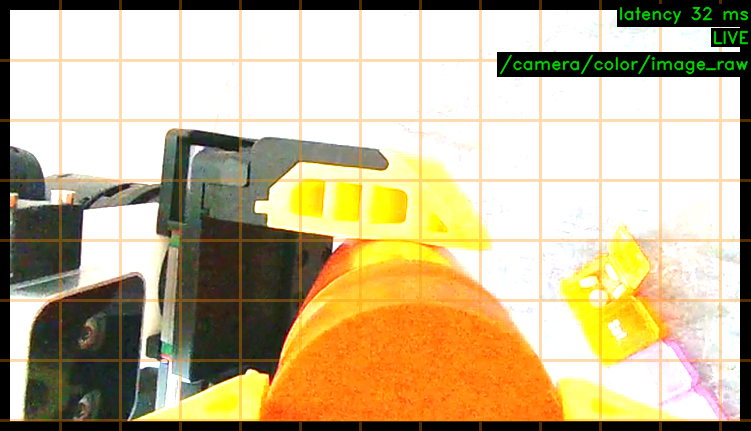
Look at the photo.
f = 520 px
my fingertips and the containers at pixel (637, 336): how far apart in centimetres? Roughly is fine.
Close to 24 centimetres.
